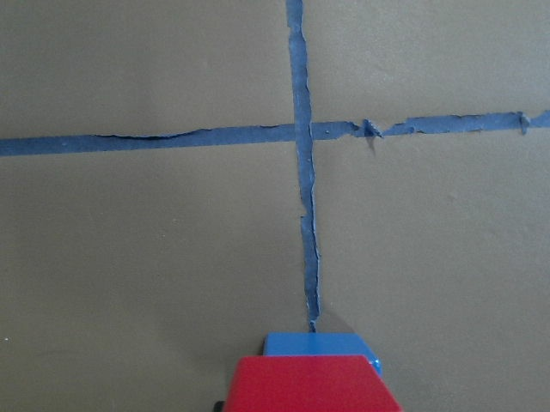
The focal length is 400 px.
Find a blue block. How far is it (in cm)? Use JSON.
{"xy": [281, 343], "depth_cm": 20.0}
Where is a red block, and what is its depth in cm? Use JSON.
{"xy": [270, 384], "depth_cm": 13.5}
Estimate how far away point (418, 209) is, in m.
0.226
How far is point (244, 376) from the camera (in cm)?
14.0
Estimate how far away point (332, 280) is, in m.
0.222
